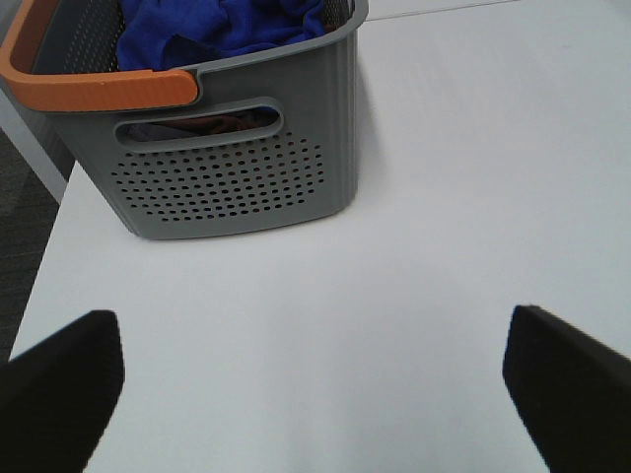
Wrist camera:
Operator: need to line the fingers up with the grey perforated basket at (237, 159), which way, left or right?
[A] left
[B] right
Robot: [A]
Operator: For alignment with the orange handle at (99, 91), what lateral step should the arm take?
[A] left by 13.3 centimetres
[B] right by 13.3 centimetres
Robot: [A]
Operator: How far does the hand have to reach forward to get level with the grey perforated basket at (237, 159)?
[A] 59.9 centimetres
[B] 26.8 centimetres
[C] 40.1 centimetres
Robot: [B]
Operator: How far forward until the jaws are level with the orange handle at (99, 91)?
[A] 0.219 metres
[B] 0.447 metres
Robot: [A]
